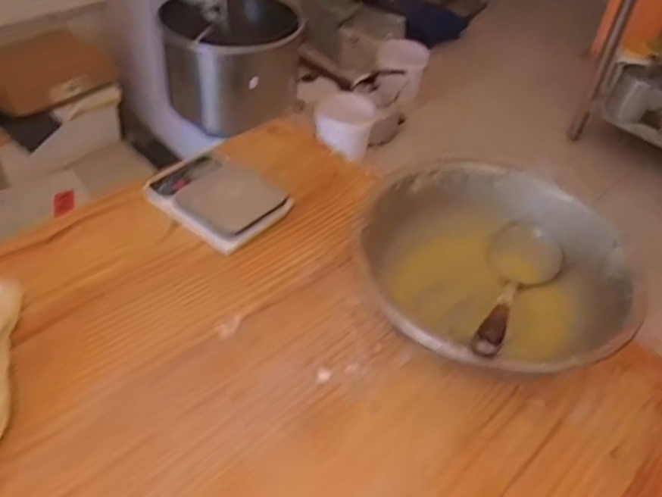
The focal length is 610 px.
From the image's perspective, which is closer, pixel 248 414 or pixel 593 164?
pixel 248 414

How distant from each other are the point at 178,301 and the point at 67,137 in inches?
48.96

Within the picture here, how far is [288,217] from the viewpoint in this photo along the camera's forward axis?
2.688 ft

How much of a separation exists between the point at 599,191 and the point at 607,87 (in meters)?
0.318

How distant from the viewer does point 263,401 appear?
660 millimetres

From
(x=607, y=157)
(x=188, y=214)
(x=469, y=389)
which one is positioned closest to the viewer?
(x=469, y=389)

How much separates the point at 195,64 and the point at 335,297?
3.409ft

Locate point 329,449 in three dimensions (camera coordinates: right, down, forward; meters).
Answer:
(-0.001, 0.210, 0.634)

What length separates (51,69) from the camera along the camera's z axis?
184.6cm

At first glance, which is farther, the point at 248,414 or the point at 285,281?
the point at 285,281

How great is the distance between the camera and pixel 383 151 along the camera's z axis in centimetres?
209.5

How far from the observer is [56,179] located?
1782 mm

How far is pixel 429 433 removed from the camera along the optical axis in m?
0.655

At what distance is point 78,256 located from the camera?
0.746m

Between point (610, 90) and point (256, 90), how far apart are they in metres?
1.013

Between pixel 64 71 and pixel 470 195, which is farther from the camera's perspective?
pixel 64 71

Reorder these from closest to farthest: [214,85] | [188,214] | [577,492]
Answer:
[577,492]
[188,214]
[214,85]

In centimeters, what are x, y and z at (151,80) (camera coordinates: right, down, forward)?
(-52.9, -49.3, 178.1)

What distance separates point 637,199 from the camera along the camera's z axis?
5.851ft

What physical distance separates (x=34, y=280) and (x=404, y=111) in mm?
1524

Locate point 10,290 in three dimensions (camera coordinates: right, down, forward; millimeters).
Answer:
(-367, 48, 694)

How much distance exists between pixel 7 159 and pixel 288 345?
1.396 metres

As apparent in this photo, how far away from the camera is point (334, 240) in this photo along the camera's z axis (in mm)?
797
